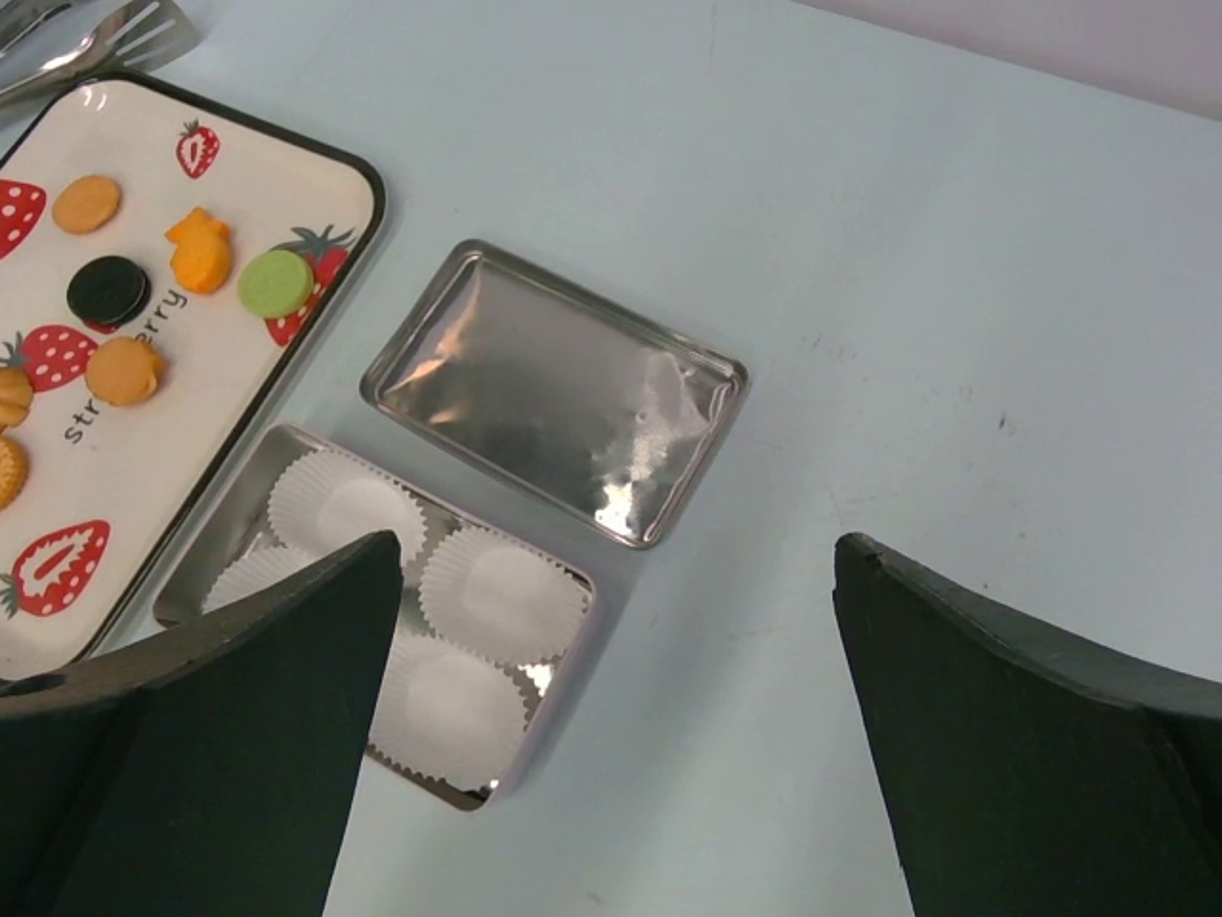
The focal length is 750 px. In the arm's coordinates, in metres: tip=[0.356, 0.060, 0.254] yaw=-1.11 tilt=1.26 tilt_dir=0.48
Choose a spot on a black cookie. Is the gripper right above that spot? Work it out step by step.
Black cookie: pixel (107, 291)
Spot straight below the gripper: (647, 669)
Gap right in the picture ≈ -0.326 m
Gap up in the picture ≈ 0.222 m
Picture right, in the arm's axes = (cos(yaw), sin(yaw)) = (cos(-1.11), sin(-1.11)) = (0.445, -0.896)
Picture up, in the arm's axes = (-sin(yaw), cos(yaw)) = (0.896, 0.445)
Move = gap right * picture right + gap up * picture up = -0.326 * (0.445, -0.896) + 0.222 * (0.896, 0.445) = (0.054, 0.391) m
Target = tip + move = (0.356, 0.060) + (0.054, 0.391) = (0.410, 0.451) m
Length of the move = sqrt(0.054^2 + 0.391^2) = 0.395 m
Lined up (within 0.02 m)? 0.395 >= 0.02, so no
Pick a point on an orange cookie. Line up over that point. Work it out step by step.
Orange cookie: pixel (125, 367)
Spot straight below the gripper: (647, 669)
Gap right in the picture ≈ -0.299 m
Gap up in the picture ≈ 0.167 m
Picture right, in the arm's axes = (cos(yaw), sin(yaw)) = (cos(-1.11), sin(-1.11)) = (0.445, -0.896)
Picture up, in the arm's axes = (-sin(yaw), cos(yaw)) = (0.896, 0.445)
Move = gap right * picture right + gap up * picture up = -0.299 * (0.445, -0.896) + 0.167 * (0.896, 0.445) = (0.017, 0.342) m
Target = tip + move = (0.356, 0.060) + (0.017, 0.342) = (0.373, 0.402) m
Length of the move = sqrt(0.017^2 + 0.342^2) = 0.342 m
Lined up to begin with (within 0.02 m)? 0.342 >= 0.02, so no
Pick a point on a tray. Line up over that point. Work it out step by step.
Tray: pixel (121, 472)
Spot straight below the gripper: (647, 669)
Gap right in the picture ≈ -0.299 m
Gap up in the picture ≈ 0.109 m
Picture right, in the arm's axes = (cos(yaw), sin(yaw)) = (cos(-1.11), sin(-1.11)) = (0.445, -0.896)
Picture up, in the arm's axes = (-sin(yaw), cos(yaw)) = (0.896, 0.445)
Move = gap right * picture right + gap up * picture up = -0.299 * (0.445, -0.896) + 0.109 * (0.896, 0.445) = (-0.035, 0.316) m
Target = tip + move = (0.356, 0.060) + (-0.035, 0.316) = (0.321, 0.376) m
Length of the move = sqrt((-0.035)^2 + 0.316^2) = 0.318 m
Lined up to begin with (within 0.02 m)? 0.318 >= 0.02, so no
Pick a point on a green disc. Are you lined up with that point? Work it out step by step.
Green disc: pixel (277, 281)
Spot straight below the gripper: (647, 669)
Gap right in the picture ≈ -0.219 m
Gap up in the picture ≈ 0.225 m
Picture right, in the arm's axes = (cos(yaw), sin(yaw)) = (cos(-1.11), sin(-1.11)) = (0.445, -0.896)
Picture up, in the arm's axes = (-sin(yaw), cos(yaw)) = (0.896, 0.445)
Move = gap right * picture right + gap up * picture up = -0.219 * (0.445, -0.896) + 0.225 * (0.896, 0.445) = (0.104, 0.296) m
Target = tip + move = (0.356, 0.060) + (0.104, 0.296) = (0.460, 0.356) m
Length of the move = sqrt(0.104^2 + 0.296^2) = 0.314 m
Lined up (within 0.02 m)? 0.314 >= 0.02, so no
